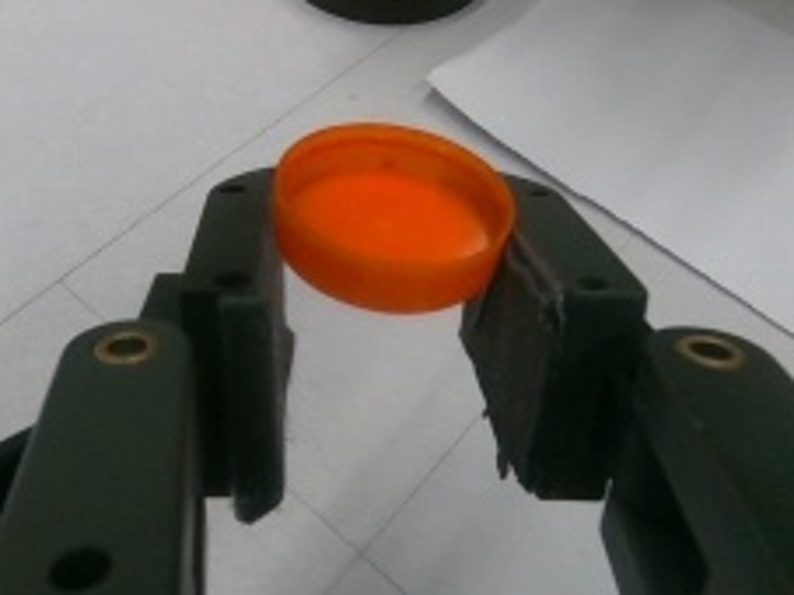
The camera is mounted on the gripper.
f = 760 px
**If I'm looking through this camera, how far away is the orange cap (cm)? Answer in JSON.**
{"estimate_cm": 10.4}

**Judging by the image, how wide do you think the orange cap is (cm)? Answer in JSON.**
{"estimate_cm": 3.2}

